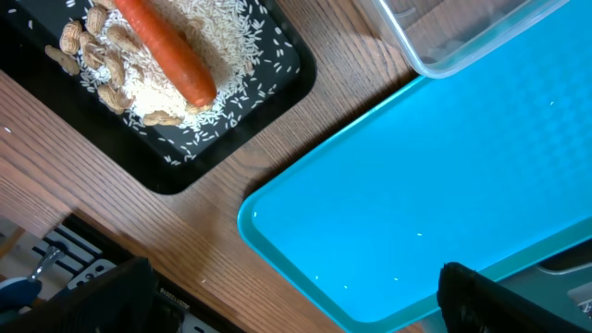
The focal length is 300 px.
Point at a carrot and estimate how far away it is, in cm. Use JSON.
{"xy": [183, 67], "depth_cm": 22.8}
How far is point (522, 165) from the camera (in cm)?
32.6
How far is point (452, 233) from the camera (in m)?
0.37
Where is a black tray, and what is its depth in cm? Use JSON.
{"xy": [139, 146], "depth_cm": 28.5}
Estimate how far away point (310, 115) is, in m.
0.29
